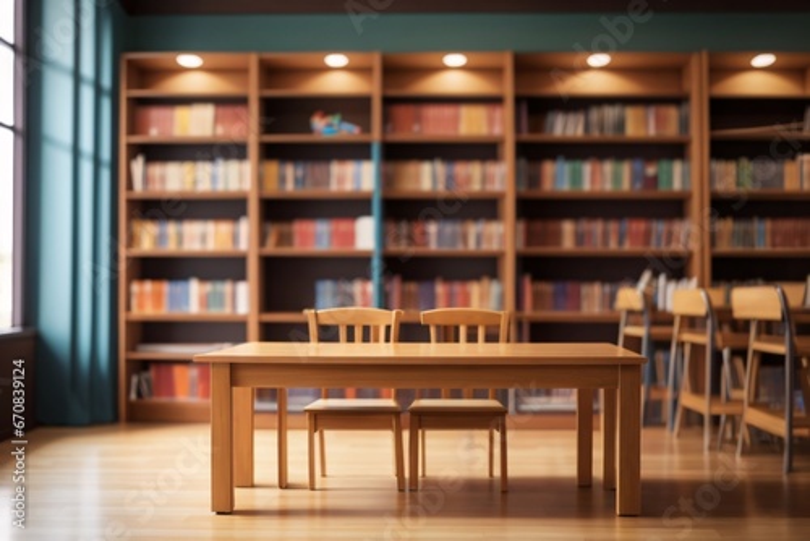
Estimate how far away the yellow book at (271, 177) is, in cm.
659.8
